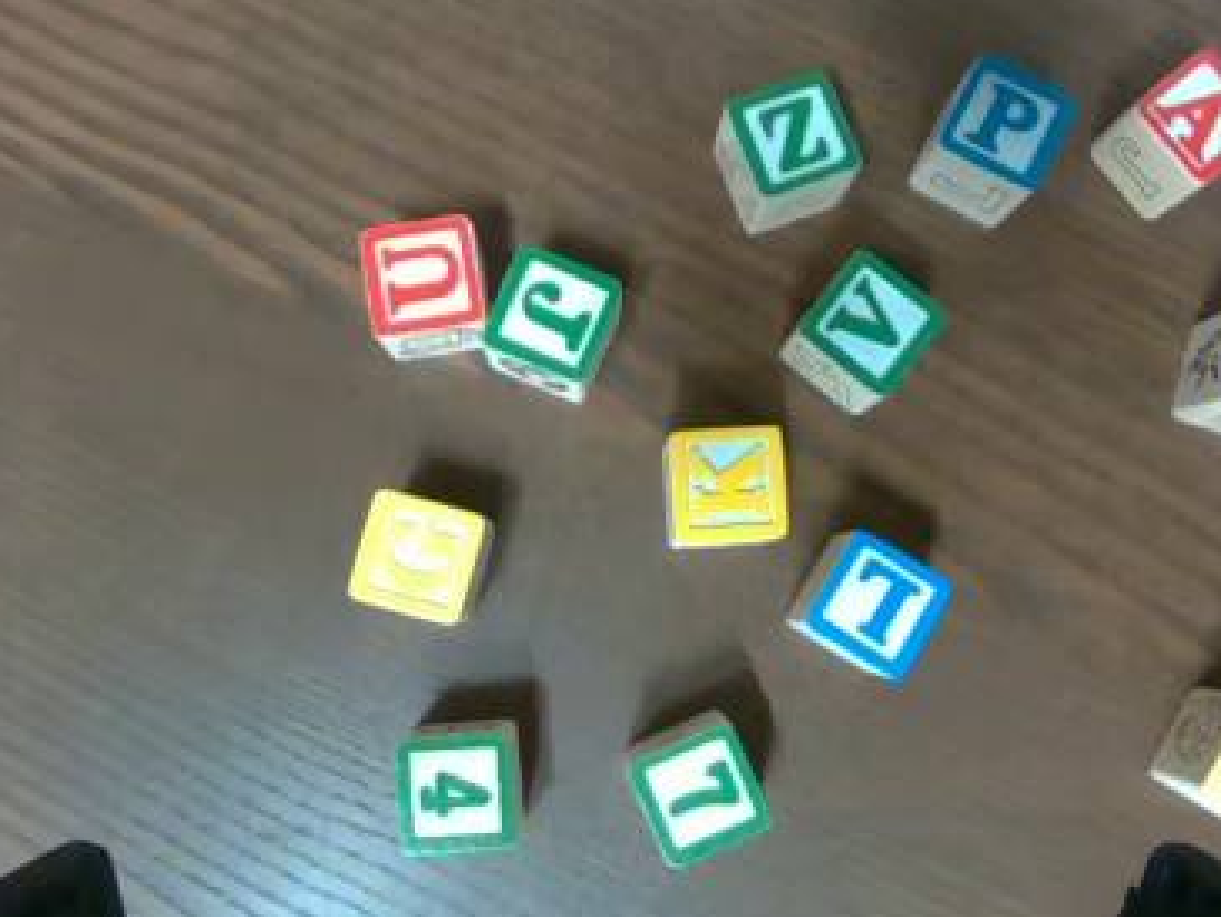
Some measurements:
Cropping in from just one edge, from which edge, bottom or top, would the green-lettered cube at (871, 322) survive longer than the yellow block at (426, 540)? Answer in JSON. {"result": "bottom"}
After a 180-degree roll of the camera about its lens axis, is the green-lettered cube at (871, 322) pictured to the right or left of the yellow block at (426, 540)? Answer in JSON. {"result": "left"}
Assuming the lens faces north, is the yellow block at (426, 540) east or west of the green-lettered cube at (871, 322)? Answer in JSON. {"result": "west"}
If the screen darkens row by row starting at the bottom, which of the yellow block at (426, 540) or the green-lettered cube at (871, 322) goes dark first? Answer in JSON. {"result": "the yellow block"}
